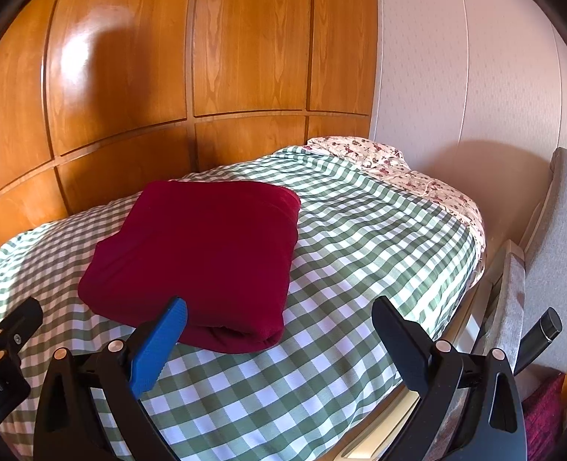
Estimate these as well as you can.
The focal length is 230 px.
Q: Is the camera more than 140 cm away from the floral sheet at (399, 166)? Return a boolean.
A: False
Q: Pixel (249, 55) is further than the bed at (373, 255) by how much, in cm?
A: 18.3 cm.
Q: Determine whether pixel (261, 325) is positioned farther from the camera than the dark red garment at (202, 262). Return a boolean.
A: False
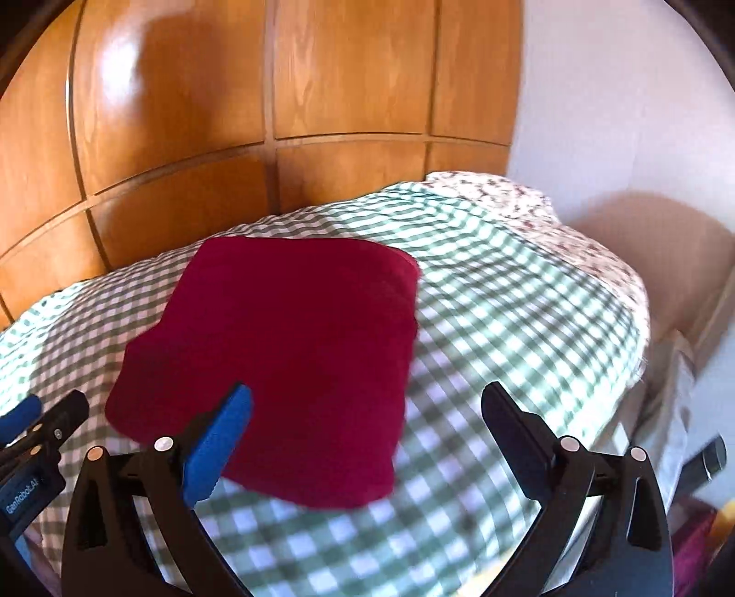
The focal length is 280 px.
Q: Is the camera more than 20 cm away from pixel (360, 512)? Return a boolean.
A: False
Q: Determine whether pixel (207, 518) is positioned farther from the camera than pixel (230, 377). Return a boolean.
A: False
